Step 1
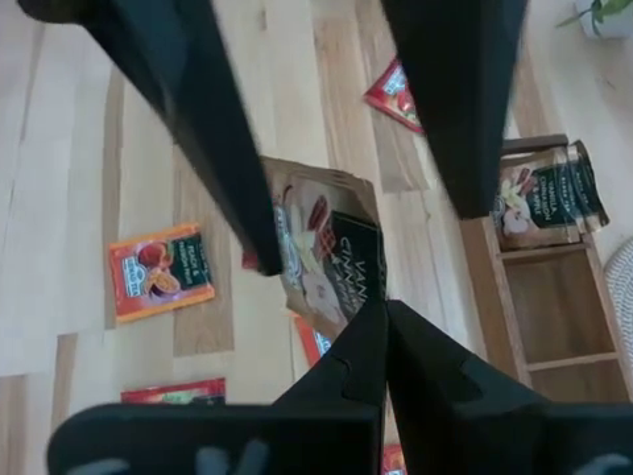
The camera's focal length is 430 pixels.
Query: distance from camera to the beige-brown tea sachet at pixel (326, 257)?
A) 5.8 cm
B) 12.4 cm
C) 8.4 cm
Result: B
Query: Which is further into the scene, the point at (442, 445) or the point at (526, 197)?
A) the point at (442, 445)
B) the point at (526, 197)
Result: B
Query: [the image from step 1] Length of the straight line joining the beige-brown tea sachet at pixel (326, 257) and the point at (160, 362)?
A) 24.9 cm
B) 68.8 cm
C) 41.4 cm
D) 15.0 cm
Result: A
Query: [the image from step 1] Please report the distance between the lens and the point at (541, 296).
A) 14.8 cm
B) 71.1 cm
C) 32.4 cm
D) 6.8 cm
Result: C
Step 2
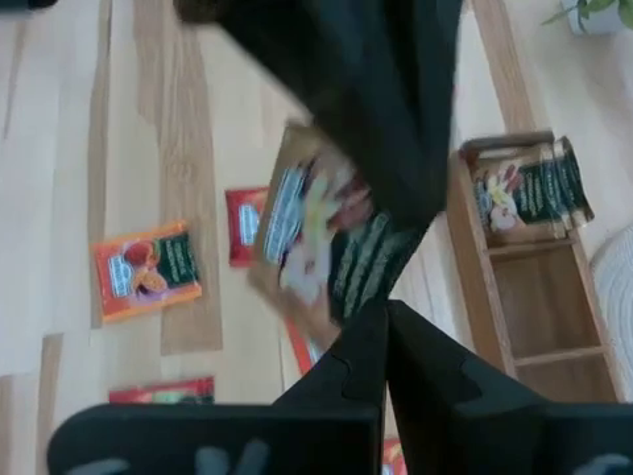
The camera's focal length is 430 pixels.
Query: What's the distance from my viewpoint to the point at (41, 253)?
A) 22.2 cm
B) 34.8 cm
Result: B
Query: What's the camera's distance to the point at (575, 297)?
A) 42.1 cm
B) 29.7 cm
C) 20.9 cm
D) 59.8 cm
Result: B
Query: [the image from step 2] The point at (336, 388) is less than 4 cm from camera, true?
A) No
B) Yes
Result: A
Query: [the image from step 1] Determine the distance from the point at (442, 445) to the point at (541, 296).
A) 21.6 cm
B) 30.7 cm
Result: B
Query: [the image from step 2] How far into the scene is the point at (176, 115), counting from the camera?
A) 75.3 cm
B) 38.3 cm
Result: B
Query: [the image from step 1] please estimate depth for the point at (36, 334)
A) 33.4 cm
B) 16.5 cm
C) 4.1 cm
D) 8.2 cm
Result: A
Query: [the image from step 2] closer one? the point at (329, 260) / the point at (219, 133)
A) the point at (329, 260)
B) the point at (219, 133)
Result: A
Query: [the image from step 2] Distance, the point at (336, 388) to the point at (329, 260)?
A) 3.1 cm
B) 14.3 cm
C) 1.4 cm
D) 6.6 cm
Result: D
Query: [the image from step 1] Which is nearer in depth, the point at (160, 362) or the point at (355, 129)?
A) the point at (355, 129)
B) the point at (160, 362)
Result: B
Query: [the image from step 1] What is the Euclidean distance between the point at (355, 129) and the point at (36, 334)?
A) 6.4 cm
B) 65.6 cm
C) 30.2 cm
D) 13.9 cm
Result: C
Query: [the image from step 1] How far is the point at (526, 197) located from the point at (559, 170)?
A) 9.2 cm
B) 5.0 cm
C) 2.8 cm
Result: C
